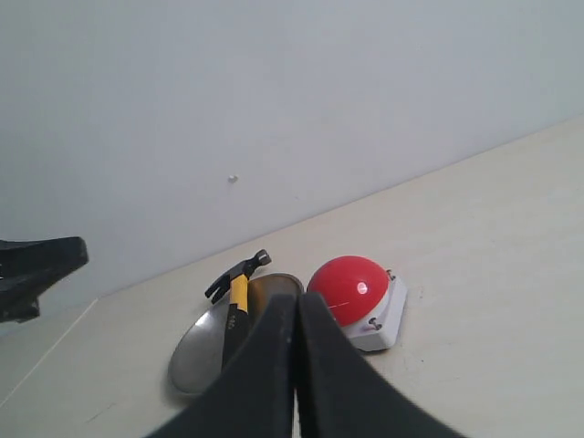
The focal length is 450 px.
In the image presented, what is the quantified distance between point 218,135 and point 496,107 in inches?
15.85

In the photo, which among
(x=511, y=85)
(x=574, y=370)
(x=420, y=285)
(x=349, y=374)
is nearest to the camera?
(x=349, y=374)

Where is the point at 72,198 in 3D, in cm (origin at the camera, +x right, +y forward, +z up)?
(-41.2, 85.6, 0.7)

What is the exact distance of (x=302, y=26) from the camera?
1.935 ft

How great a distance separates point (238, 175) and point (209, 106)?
4.89 inches

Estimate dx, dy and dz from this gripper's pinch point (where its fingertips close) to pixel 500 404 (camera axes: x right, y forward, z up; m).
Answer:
(0.147, 0.202, -0.110)

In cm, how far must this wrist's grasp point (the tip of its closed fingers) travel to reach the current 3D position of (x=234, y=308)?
46.3

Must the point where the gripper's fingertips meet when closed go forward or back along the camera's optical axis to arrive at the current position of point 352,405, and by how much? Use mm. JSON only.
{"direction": "back", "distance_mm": 51}

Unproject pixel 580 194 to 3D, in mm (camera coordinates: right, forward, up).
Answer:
(293, 458, 8)

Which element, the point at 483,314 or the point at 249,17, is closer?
the point at 483,314

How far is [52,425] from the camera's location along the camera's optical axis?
0.658 meters

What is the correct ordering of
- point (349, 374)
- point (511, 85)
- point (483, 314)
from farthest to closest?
point (511, 85) → point (483, 314) → point (349, 374)

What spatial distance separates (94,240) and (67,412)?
1.132 feet

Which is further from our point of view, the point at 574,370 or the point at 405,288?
the point at 405,288

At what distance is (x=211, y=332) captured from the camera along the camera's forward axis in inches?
24.28

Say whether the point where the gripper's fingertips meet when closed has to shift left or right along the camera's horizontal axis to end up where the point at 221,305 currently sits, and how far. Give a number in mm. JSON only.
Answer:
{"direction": "left", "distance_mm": 102}

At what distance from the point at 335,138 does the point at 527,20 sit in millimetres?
279

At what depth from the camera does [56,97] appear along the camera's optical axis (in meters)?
0.737

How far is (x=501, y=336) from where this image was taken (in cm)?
36.9

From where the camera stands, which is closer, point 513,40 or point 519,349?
point 519,349

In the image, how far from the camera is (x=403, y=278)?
0.497 metres

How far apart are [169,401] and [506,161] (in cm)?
51.9

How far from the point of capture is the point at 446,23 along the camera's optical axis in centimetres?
55.6

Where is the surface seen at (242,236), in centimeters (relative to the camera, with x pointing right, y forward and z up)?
(-8.8, 82.2, -6.3)

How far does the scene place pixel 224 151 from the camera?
725mm

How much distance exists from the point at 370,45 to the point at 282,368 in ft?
1.861

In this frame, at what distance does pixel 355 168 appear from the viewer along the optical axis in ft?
2.274
